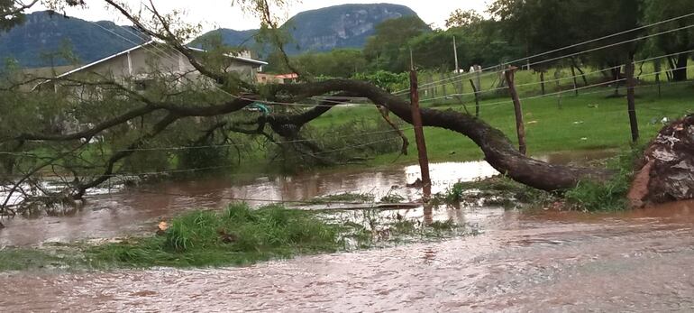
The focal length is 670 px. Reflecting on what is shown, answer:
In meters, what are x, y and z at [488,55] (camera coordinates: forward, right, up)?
(50.91, 10.65, 7.62)

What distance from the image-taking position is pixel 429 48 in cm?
5731

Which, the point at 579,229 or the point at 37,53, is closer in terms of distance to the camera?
the point at 579,229

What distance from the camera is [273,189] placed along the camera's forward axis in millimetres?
14852

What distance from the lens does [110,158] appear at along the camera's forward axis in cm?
1596

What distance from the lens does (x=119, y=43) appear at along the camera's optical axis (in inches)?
696

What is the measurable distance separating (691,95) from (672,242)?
19773 millimetres

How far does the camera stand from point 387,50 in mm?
66750

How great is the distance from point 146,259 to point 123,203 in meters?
7.30

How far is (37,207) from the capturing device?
13.6 metres

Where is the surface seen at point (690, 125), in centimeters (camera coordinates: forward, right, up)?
(989, 505, 45)

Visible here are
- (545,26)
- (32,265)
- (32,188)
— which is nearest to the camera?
(32,265)

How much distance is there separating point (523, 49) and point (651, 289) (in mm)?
33752

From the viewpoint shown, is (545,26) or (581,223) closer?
(581,223)

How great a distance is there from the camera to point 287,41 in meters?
15.1

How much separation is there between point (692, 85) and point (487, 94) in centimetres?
984

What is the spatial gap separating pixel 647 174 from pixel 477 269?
434 centimetres

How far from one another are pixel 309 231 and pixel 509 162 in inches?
160

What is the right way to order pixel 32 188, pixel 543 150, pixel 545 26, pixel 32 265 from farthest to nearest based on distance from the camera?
pixel 545 26 > pixel 543 150 > pixel 32 188 > pixel 32 265

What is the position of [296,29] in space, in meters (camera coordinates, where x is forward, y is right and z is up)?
(15.42, -1.17, 2.91)

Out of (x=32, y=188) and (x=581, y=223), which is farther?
(x=32, y=188)

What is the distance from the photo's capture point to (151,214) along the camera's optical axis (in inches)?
493

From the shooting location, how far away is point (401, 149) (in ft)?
63.5
